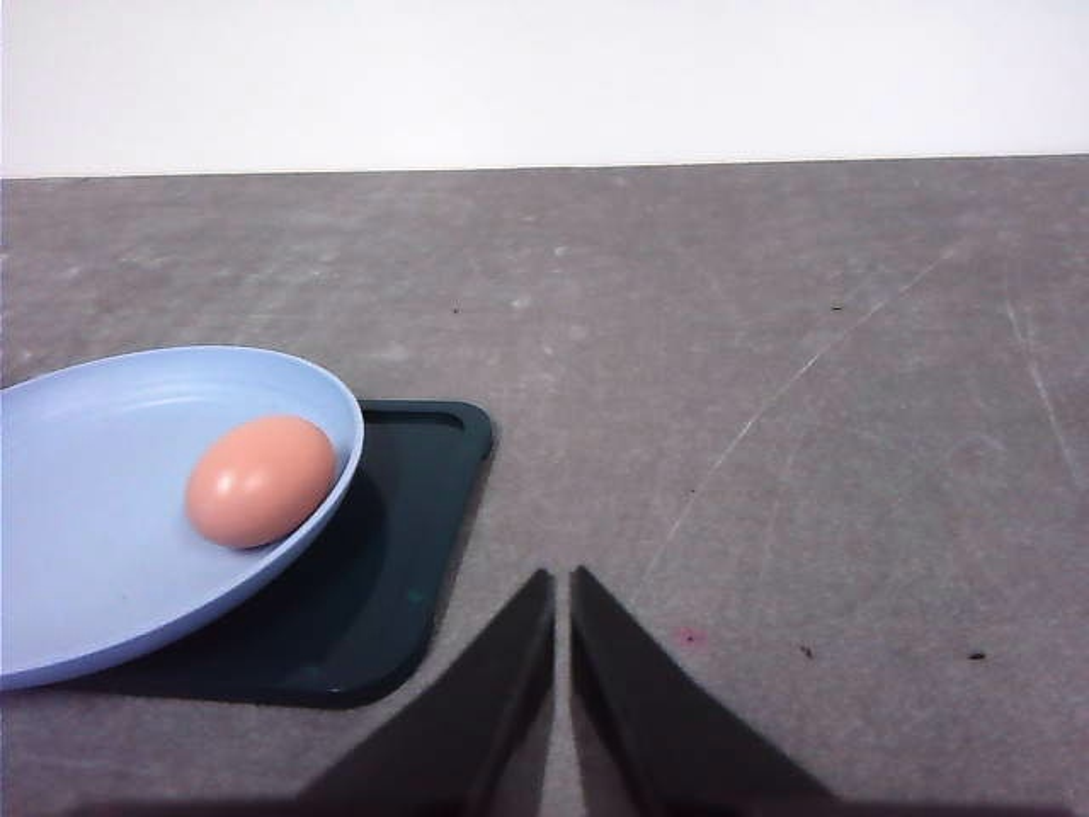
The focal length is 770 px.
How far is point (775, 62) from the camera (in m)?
0.638
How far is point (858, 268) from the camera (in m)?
0.496
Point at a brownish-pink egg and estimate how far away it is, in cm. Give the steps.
Location: (262, 477)
Edges: (205, 534), (313, 426)
Size in pixels = √((313 − 205)² + (534 − 426)²) = 153 px
Physical size ≈ 5.4 cm
Distance = focal length × physical size / size in pixels = 770 × 5.4 / 153 = 27.2 cm
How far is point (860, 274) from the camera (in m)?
0.489
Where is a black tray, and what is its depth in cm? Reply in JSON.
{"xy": [334, 634], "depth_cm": 26.2}
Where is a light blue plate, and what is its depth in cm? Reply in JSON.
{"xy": [111, 577], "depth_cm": 28.6}
